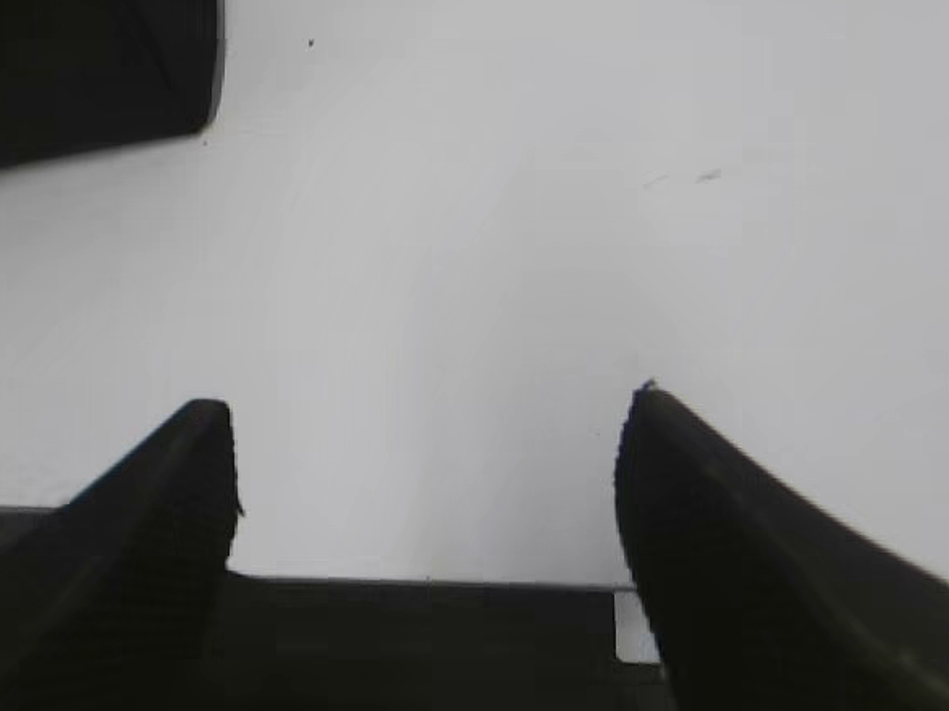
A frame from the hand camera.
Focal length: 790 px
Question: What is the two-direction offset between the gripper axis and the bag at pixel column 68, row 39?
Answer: 147 mm left; 31 mm up

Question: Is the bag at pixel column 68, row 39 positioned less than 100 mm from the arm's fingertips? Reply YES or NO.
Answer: NO

